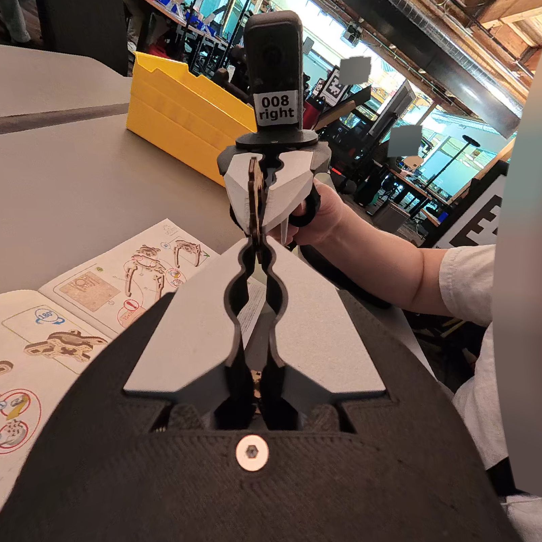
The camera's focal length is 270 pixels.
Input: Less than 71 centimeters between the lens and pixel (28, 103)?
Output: Yep
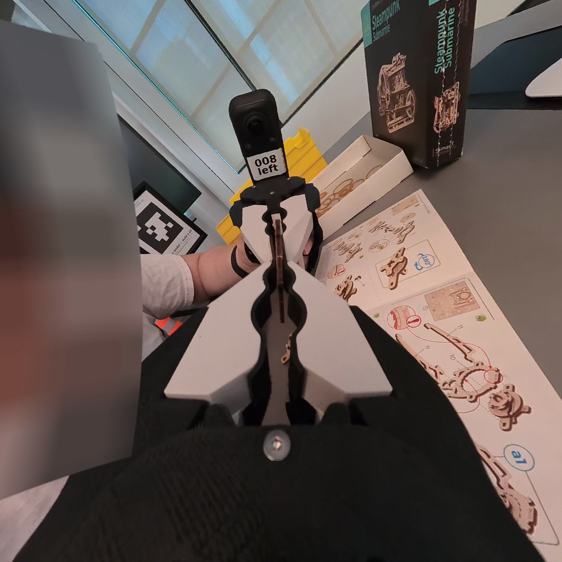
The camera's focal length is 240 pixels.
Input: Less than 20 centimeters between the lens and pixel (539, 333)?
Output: Yep
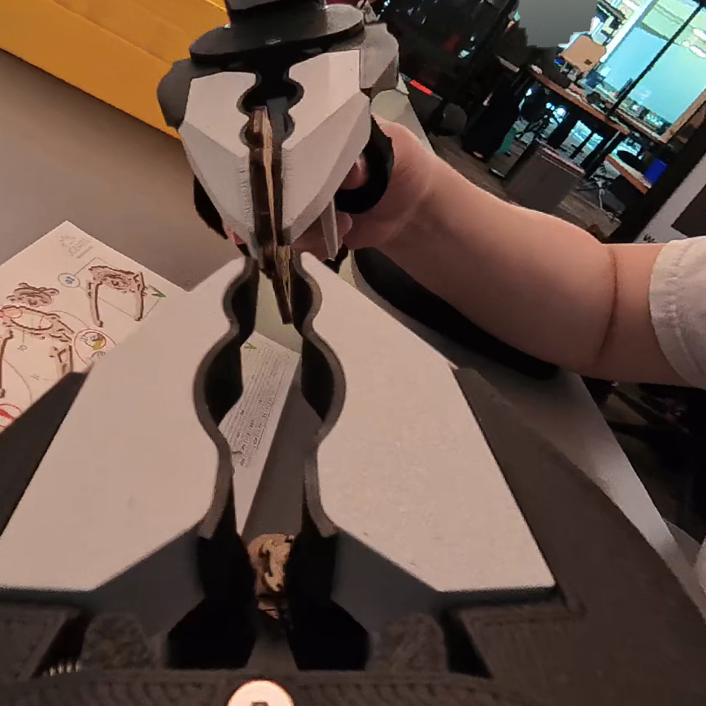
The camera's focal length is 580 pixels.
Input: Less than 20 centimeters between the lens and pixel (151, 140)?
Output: Nope
